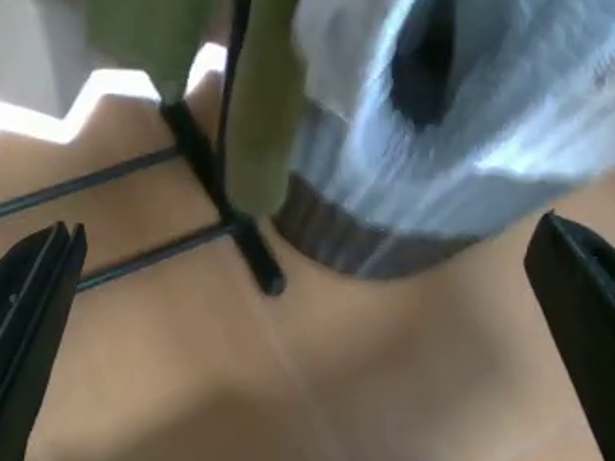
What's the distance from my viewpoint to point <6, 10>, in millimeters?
784 millimeters.

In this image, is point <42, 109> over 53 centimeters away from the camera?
Yes

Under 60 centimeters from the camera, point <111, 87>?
No

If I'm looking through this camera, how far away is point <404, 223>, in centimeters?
It's about 78.9 centimeters away.

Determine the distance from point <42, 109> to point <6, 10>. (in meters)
~0.198 meters

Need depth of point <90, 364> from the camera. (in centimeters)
80.3 centimeters or so.

